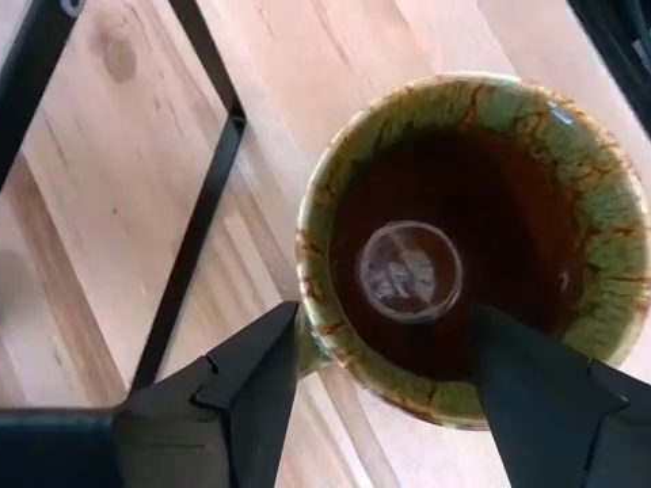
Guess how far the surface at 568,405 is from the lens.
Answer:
The surface at 568,405 sits about 0.061 m away.
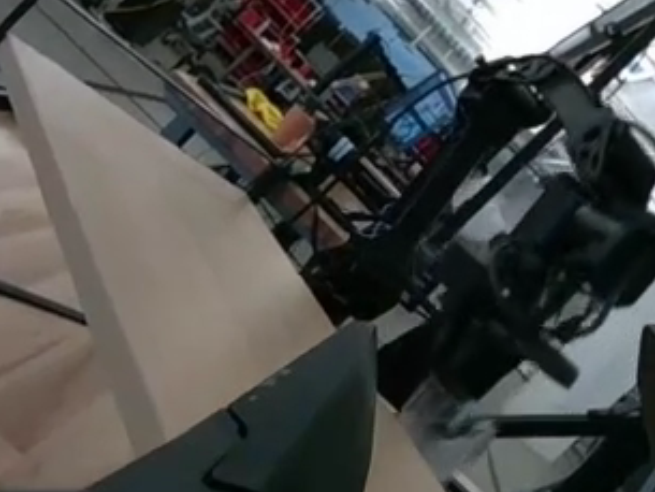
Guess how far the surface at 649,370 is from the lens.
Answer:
The surface at 649,370 sits about 0.094 m away.
